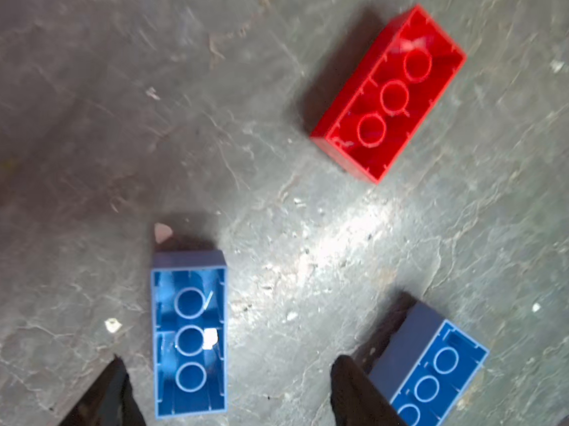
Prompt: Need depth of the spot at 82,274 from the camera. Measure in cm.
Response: 14.6 cm

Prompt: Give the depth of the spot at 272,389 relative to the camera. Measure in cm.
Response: 18.6 cm

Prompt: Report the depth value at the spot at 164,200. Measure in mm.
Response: 150 mm

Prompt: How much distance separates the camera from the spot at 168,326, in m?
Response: 0.143 m

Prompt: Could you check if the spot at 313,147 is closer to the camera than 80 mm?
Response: no

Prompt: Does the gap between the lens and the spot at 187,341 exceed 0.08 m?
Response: yes

